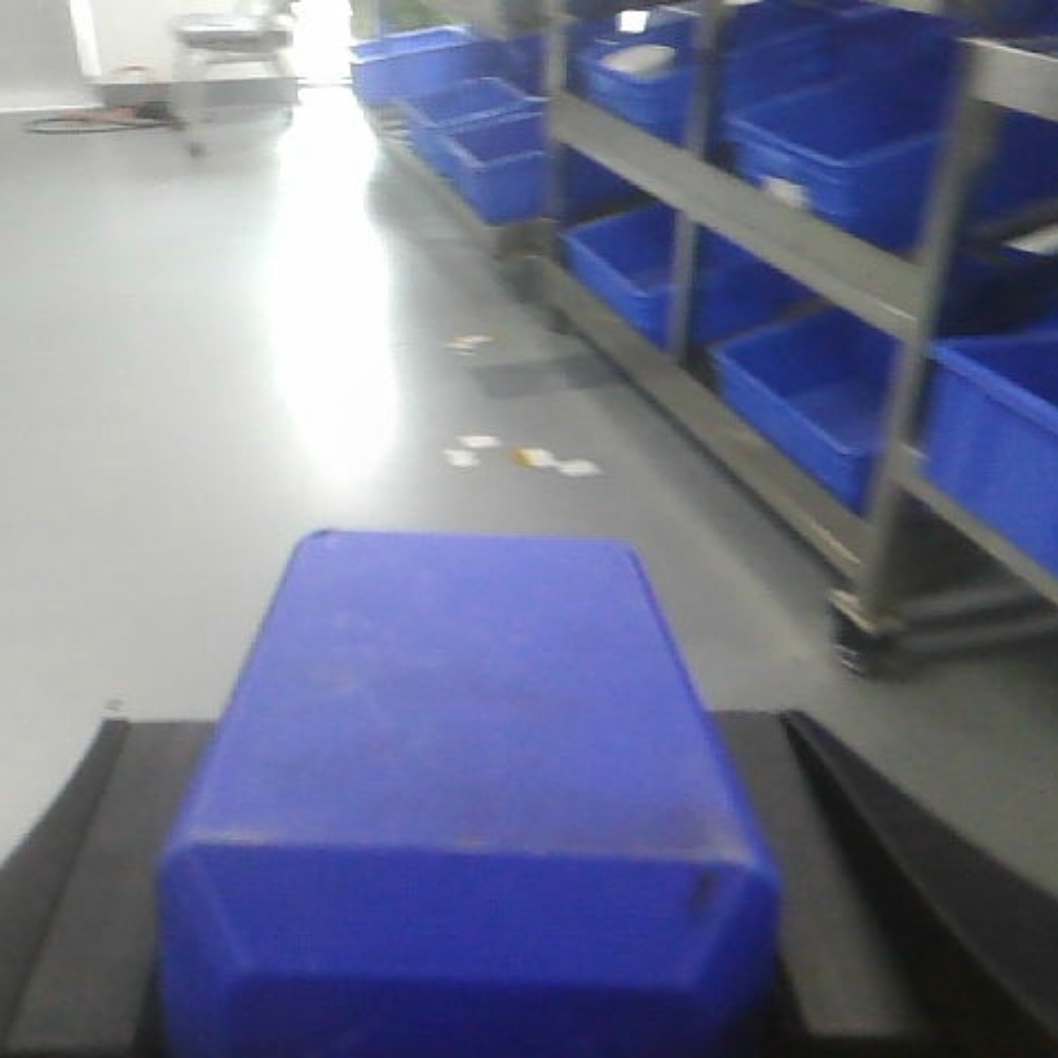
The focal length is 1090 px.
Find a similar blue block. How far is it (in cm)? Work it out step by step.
Location: (466, 836)
Endpoints: (188, 795), (741, 795)
Span in pixels = 741 - 188 = 553 px
True span: about 4.2 cm
Depth = focal length * true span / span in pixels = 1090 * 4.2 / 553 = 8.3 cm
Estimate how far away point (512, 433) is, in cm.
225.4
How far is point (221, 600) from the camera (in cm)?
186.3
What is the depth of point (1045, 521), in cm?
123.8
